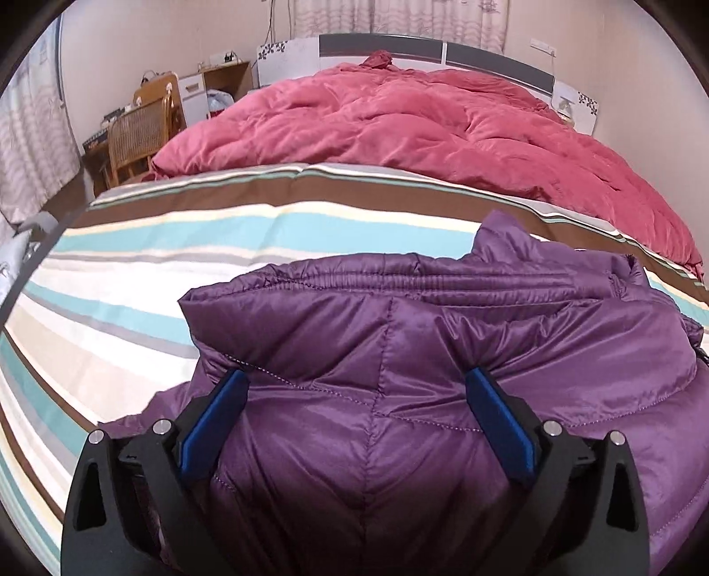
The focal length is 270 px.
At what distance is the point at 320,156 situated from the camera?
36.0 centimetres

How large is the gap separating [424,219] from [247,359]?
0.164 m

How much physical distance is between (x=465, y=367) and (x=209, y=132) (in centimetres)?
57.8

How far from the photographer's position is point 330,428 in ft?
0.298

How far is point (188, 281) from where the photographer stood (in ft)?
0.562

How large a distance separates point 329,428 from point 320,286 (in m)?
0.057

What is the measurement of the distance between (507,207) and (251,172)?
279 mm

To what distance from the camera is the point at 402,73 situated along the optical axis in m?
1.178

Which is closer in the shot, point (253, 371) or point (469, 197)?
point (253, 371)

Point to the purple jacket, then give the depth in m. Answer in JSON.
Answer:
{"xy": [443, 354], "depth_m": 0.101}

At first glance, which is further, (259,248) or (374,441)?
(259,248)

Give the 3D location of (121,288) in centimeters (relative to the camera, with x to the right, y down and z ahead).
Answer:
(-20.3, -0.7, 17.2)

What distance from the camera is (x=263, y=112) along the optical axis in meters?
0.494

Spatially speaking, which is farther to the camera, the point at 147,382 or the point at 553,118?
the point at 553,118

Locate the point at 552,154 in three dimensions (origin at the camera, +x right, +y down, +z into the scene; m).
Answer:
(0.423, -0.301, 0.398)

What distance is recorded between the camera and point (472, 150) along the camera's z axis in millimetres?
363

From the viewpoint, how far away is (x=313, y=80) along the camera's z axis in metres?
0.606

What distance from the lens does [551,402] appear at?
91 mm
